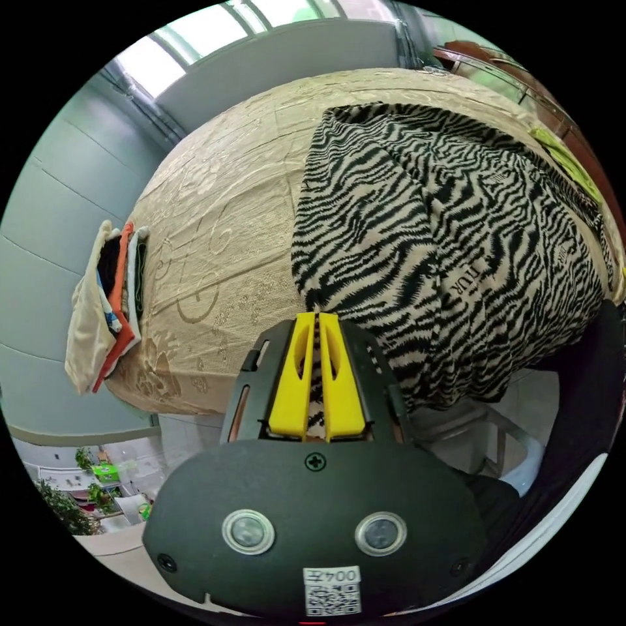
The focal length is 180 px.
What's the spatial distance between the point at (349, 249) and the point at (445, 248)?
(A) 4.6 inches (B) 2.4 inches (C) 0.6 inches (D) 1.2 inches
A
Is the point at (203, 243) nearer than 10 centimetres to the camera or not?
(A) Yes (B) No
B
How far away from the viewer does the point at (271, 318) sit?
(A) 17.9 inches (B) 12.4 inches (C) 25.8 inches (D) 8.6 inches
D
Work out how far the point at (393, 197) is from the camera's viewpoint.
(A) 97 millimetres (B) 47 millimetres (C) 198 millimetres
C
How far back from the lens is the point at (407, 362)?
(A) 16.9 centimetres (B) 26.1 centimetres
A
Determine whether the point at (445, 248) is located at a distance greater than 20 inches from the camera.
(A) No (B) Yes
A
